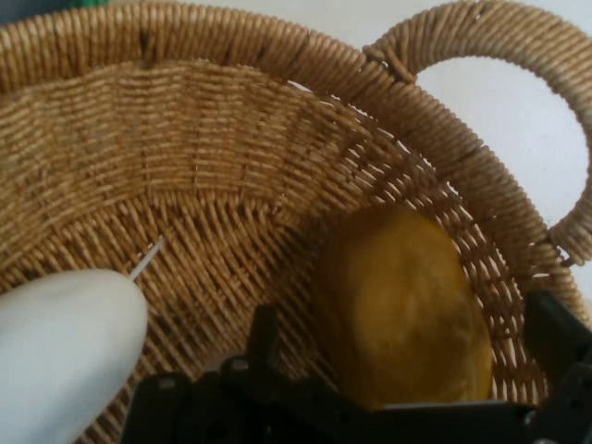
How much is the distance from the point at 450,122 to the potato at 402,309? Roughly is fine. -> 7 cm.
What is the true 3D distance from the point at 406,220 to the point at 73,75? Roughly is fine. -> 13 cm.
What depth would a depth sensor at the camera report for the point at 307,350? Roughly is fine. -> 24 cm.
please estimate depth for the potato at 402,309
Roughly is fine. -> 20 cm.
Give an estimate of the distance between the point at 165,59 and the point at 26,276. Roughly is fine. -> 10 cm.
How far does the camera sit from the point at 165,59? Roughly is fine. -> 20 cm.
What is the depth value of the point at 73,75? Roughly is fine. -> 19 cm.
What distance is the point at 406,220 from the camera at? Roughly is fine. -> 22 cm.
